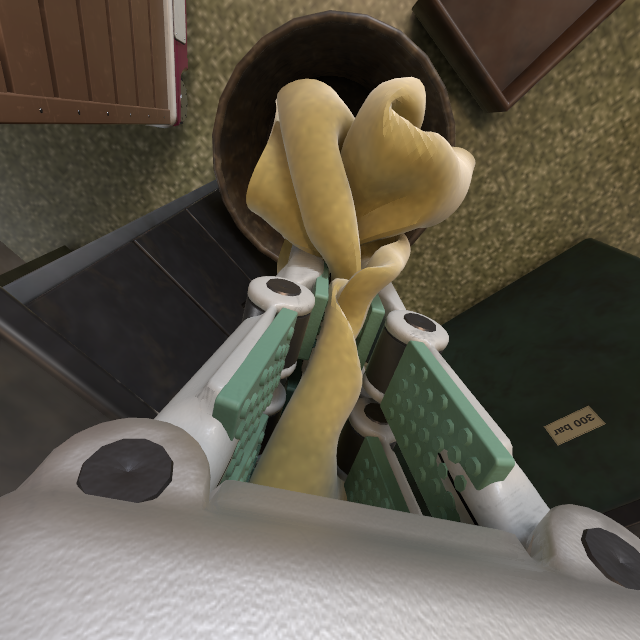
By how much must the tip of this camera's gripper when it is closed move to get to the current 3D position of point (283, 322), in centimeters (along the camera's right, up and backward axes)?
(-0.8, 0.3, 5.5)

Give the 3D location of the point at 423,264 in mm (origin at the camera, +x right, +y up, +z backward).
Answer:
(318, 170, -1138)

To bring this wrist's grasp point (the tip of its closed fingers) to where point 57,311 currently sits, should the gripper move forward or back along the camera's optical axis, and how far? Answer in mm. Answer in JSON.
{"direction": "forward", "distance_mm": 152}

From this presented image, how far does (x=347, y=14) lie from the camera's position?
1.715 feet

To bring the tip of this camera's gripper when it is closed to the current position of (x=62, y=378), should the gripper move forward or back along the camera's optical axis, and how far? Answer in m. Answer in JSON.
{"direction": "forward", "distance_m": 0.106}

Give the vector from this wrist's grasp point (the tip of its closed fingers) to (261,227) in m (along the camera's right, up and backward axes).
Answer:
(-0.118, 0.188, -0.610)

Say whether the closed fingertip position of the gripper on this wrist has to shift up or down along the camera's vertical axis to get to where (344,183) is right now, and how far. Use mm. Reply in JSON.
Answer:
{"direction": "up", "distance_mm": 40}

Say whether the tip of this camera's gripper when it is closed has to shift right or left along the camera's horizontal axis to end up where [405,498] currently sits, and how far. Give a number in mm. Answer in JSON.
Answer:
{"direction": "right", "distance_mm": 18}

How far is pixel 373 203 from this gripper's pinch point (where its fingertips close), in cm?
4.6

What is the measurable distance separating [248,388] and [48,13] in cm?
61.4

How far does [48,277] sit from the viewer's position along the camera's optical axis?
31.4 cm

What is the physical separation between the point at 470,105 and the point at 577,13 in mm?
274

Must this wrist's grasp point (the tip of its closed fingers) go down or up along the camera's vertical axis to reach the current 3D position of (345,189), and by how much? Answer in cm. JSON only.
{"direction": "up", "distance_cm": 3.8}

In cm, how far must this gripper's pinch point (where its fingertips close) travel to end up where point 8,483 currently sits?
30.2

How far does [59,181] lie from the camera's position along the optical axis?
103.0 cm

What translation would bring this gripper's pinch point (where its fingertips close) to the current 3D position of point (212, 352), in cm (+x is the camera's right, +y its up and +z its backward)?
(-12.2, -3.3, -28.9)

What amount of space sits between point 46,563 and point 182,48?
1.047 meters

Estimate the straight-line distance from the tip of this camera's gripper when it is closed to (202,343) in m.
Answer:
0.313

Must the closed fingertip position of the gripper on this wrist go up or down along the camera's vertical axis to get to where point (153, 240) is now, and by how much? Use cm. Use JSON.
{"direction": "up", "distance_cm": 10.0}

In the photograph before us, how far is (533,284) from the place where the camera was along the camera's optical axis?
1.079m
